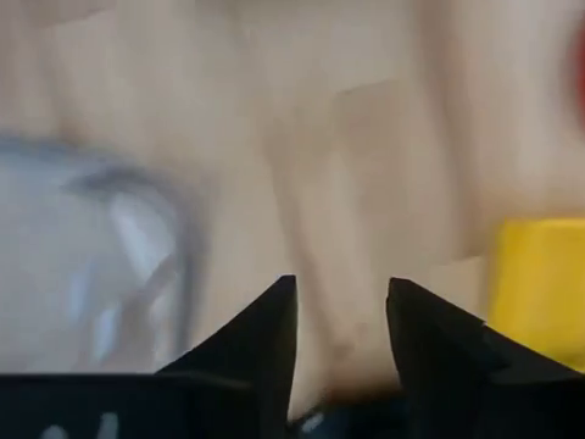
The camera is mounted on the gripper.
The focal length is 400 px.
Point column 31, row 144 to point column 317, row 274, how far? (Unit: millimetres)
234
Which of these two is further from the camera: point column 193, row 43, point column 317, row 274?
point column 317, row 274
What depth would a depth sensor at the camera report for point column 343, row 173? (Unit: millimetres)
301
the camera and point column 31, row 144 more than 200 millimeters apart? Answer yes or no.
yes
